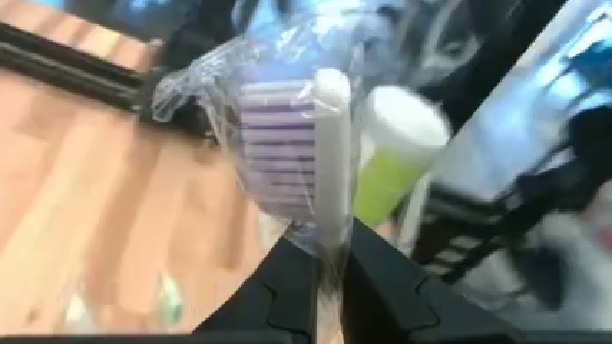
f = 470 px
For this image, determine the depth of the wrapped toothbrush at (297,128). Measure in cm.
8.7
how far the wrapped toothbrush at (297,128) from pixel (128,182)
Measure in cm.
52.4
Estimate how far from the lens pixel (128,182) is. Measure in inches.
22.2
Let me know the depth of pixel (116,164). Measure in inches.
22.6
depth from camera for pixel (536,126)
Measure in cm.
366.4
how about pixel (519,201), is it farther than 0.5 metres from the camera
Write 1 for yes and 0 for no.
1
